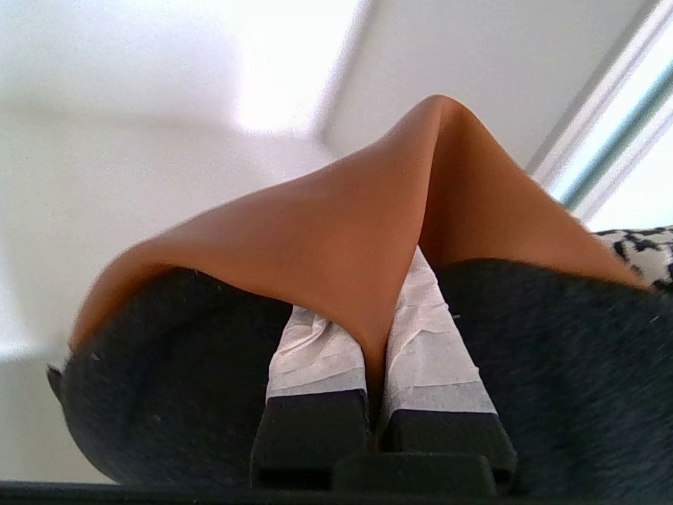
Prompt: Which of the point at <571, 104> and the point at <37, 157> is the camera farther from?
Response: the point at <37, 157>

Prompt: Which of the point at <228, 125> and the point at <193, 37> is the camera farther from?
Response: the point at <228, 125>

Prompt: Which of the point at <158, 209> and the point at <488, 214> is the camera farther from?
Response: the point at <158, 209>

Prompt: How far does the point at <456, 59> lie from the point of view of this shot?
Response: around 26.8 in

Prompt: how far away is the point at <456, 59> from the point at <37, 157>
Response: around 24.8 in

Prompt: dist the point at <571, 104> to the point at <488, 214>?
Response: around 19.4 in

